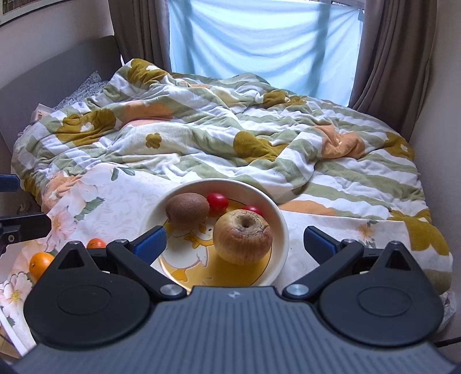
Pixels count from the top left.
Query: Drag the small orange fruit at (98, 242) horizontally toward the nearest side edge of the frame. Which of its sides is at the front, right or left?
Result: Left.
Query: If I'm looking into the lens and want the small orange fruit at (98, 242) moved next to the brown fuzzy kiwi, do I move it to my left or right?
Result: Left.
